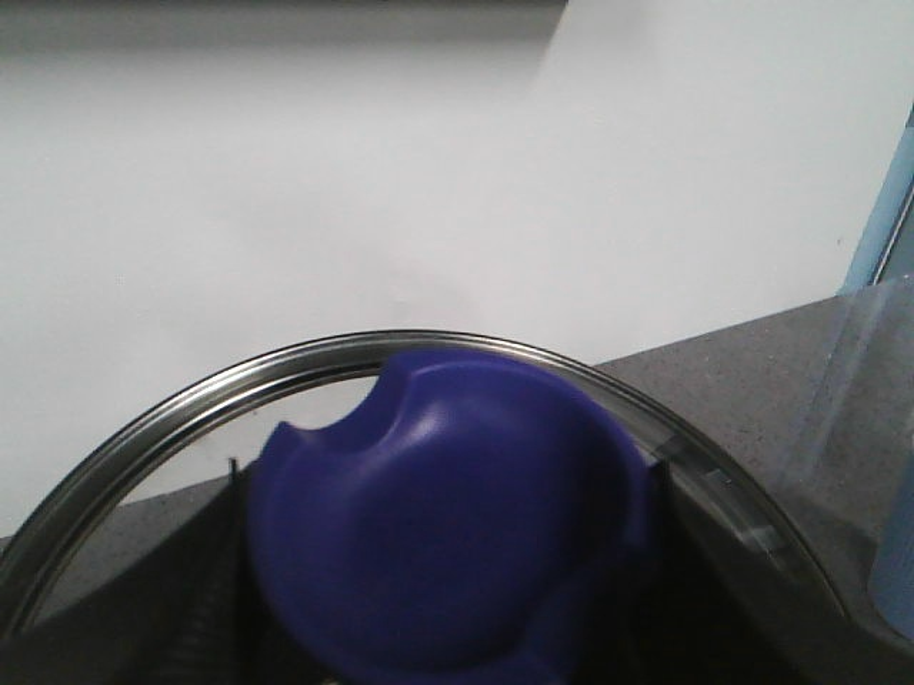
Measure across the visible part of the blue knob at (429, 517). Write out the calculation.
True size ≈ 5.6 cm
Endpoints: (249, 517), (650, 517)
Apparent size = 650 - 249 = 401 px
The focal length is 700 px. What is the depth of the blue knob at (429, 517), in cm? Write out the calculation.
Depth = focal length × true size / apparent size = 700 × 5.6 / 401 = 9.8 cm
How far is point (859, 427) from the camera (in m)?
0.539
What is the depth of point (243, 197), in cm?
36.8
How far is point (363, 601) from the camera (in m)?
0.097
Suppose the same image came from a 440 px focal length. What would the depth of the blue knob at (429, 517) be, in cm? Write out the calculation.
Depth = focal length × true size / apparent size = 440 × 5.6 / 401 = 6.1 cm
